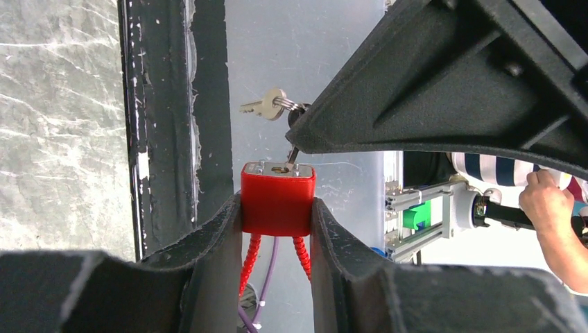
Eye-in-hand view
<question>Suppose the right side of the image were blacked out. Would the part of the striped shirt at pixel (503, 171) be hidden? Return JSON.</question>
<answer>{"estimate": "yes"}</answer>
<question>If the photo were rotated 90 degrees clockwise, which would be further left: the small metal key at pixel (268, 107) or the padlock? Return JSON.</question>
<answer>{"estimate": "the padlock"}</answer>
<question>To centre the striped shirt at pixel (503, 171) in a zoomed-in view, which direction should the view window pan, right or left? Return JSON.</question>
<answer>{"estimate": "right"}</answer>
